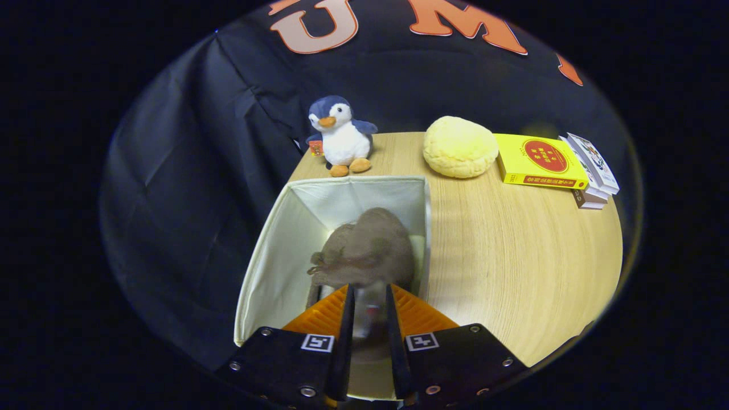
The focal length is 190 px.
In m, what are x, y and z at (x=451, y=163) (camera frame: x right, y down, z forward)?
(0.161, -0.110, 0.333)

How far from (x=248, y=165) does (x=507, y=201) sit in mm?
962

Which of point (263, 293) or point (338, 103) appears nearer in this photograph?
point (263, 293)

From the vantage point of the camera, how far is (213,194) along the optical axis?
0.57 m

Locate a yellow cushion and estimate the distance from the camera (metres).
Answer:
(458,147), 0.311 metres

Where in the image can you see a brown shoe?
[367,250]

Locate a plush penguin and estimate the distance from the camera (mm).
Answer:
(342, 134), 403 mm

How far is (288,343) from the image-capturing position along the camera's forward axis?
5.9 centimetres

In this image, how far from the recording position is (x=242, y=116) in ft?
1.84

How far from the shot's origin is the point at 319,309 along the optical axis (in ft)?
0.34

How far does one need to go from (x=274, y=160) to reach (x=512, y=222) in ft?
3.20

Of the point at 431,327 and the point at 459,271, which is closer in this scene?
the point at 431,327

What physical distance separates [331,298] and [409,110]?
25.31 inches

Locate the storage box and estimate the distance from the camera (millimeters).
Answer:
(273, 250), 218 millimeters

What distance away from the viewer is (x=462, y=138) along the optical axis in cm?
30.6

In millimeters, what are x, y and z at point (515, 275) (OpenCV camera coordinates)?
(257, 129, 239)

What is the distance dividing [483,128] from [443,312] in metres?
0.42

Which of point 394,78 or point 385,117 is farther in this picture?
point 385,117

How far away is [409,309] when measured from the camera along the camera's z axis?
103 millimetres

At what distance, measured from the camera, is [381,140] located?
1.752 feet

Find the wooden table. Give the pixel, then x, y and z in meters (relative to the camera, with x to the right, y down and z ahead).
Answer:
(512, 262), at (0.258, 0.104, 0.255)

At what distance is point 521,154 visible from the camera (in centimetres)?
32.6
